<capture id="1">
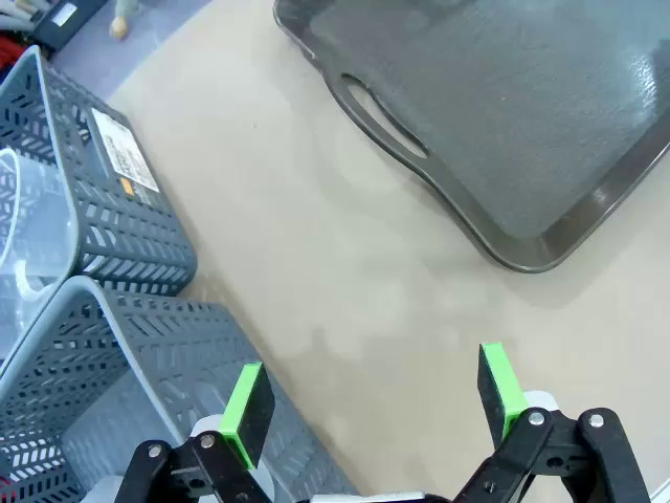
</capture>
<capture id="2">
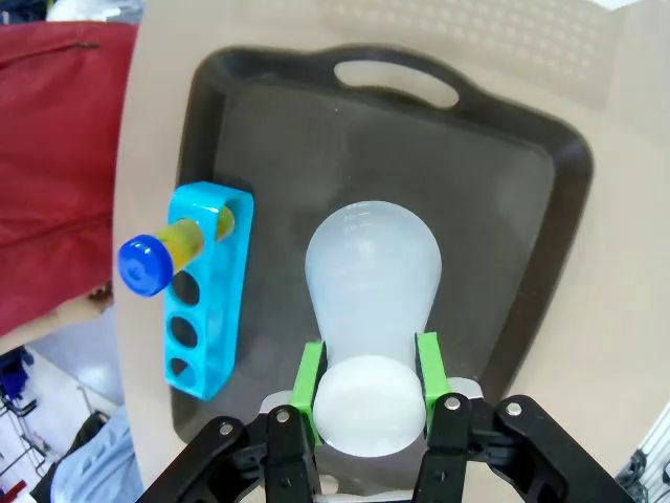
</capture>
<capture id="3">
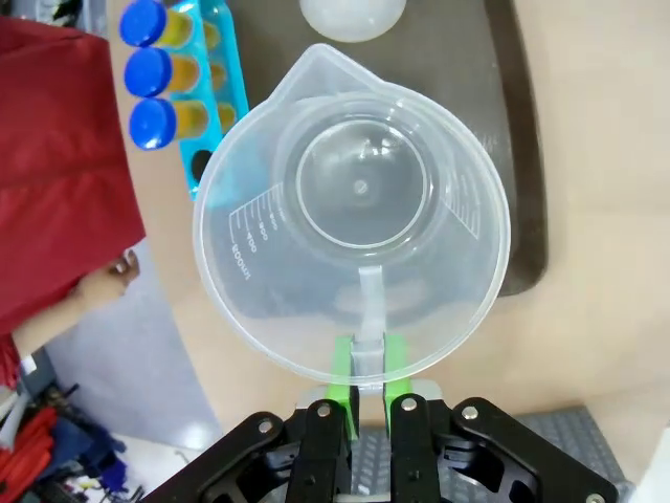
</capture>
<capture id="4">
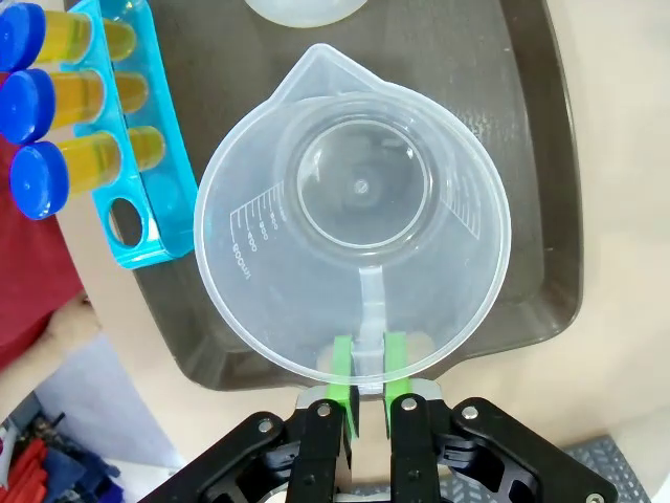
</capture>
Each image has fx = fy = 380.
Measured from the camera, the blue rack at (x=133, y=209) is nineteen centimetres away.
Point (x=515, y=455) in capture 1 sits seven centimetres from the camera.
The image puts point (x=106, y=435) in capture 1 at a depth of twenty-eight centimetres.
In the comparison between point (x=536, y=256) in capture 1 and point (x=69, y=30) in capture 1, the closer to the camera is point (x=536, y=256) in capture 1.
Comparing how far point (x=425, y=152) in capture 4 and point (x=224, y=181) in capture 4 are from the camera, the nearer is point (x=224, y=181) in capture 4.
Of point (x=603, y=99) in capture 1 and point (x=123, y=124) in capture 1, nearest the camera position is point (x=603, y=99) in capture 1.
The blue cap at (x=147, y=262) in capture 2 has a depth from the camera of nineteen centimetres.
